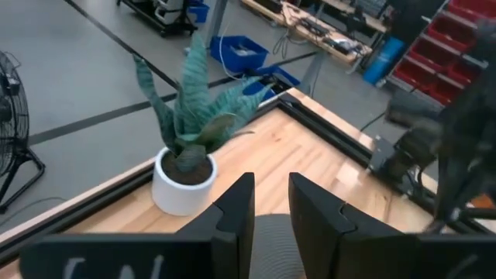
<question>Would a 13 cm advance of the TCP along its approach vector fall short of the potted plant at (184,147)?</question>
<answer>Yes.</answer>
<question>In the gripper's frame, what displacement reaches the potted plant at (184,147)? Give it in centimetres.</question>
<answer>9.8 cm to the left, 6.7 cm down, 21.6 cm forward.</answer>
